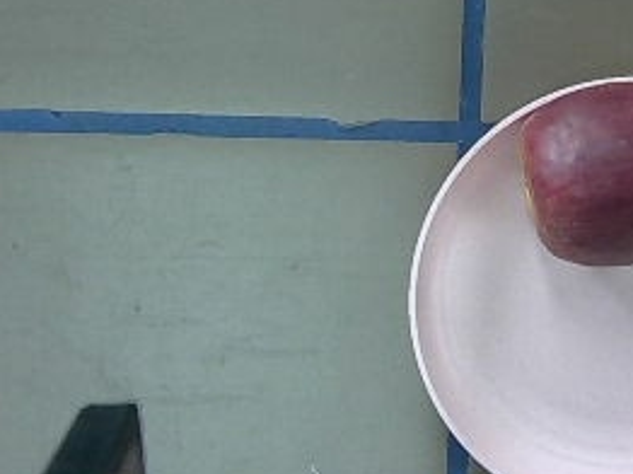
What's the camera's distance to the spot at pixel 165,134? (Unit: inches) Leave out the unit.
20.6
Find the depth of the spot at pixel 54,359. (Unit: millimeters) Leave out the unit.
545
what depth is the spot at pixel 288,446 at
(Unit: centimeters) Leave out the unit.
54.3
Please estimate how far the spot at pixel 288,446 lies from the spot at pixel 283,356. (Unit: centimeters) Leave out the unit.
4.3
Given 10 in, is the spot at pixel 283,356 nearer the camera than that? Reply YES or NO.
NO
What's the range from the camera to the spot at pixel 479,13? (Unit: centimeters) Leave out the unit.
50.3
